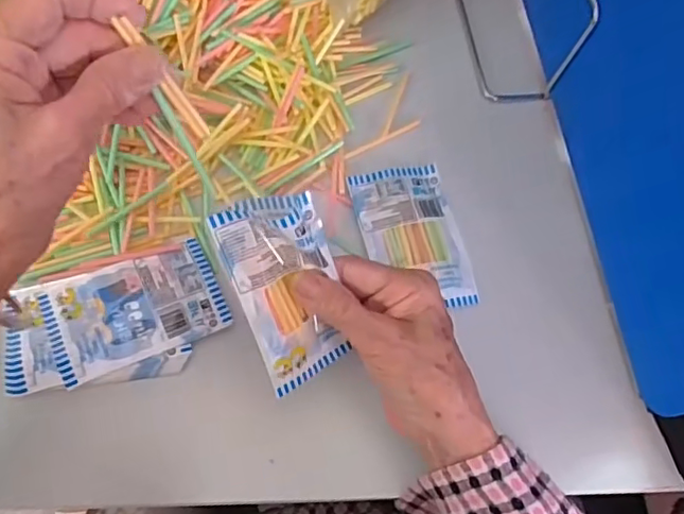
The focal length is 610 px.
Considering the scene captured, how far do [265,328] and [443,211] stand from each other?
16.8 cm

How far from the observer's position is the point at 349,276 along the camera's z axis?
1.062 feet

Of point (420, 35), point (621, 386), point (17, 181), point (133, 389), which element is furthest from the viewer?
point (420, 35)

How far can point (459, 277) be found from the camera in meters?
0.402

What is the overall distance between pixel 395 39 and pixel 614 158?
0.182 metres

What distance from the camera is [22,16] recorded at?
22.7 centimetres

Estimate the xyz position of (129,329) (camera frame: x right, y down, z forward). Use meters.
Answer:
(-0.131, 0.045, 0.359)

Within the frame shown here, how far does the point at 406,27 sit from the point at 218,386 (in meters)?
0.312

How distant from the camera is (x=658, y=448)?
37.5cm

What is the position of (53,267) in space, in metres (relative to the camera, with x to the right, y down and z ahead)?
(-0.186, 0.007, 0.376)

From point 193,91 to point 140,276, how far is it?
0.140 meters

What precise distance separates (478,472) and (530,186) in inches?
8.50

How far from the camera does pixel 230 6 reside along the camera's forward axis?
0.440 m

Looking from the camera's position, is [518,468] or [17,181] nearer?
[17,181]

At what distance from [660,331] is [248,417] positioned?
277 millimetres

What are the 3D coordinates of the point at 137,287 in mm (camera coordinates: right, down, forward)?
(-130, 20, 371)

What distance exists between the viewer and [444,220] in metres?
0.417

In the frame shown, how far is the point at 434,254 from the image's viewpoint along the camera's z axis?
405 mm

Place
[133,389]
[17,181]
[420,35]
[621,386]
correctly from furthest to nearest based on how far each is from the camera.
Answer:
[420,35] → [621,386] → [133,389] → [17,181]

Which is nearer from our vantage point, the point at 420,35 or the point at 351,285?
the point at 351,285

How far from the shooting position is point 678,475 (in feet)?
1.206

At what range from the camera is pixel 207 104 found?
0.417 m

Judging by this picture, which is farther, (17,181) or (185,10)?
(185,10)
